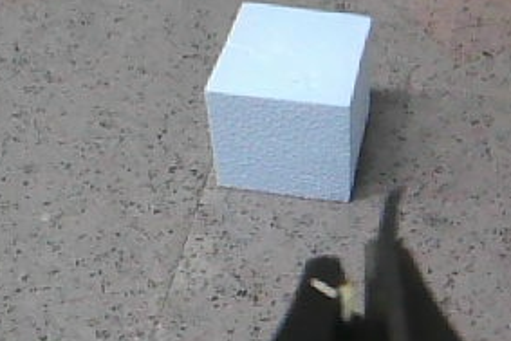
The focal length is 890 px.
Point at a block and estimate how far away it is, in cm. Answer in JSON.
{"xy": [288, 89], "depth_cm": 35.5}
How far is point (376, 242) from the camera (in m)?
0.117
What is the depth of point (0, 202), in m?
0.385
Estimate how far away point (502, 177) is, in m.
0.399
